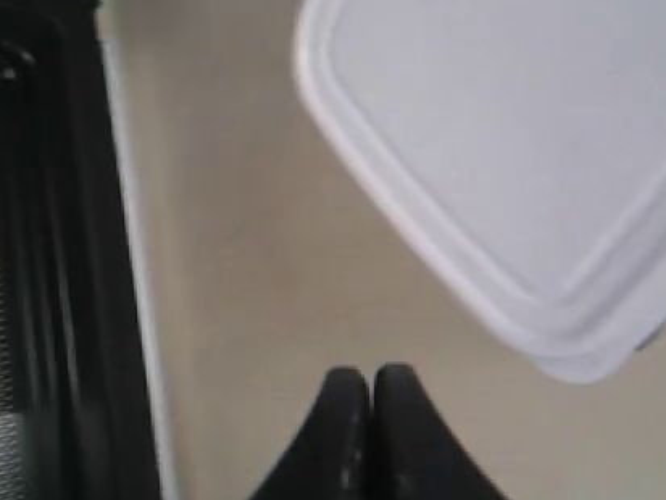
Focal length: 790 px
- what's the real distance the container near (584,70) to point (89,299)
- 30.8 cm.
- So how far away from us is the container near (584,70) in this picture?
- 16.2 cm.
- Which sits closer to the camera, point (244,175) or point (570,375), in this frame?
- Point (570,375).
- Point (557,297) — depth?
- 16.8 cm.
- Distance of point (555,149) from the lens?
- 16.8 cm.
